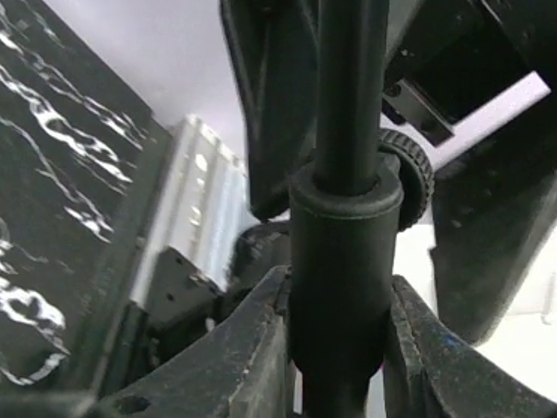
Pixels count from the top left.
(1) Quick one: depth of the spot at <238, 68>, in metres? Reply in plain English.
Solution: The spot at <238, 68> has a depth from the camera of 0.17 m.
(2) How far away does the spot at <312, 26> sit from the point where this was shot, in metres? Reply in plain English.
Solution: The z-distance from the camera to the spot at <312, 26> is 0.16 m.
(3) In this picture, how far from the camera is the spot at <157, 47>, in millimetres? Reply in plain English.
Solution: Seen from the camera, the spot at <157, 47> lies at a depth of 621 mm.
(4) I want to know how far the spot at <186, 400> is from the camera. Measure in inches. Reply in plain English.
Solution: Relative to the camera, the spot at <186, 400> sits at a depth of 3 in.
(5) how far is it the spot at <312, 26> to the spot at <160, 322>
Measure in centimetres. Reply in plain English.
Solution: The Euclidean distance from the spot at <312, 26> to the spot at <160, 322> measures 35 cm.
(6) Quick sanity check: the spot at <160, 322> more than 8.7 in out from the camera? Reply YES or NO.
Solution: YES
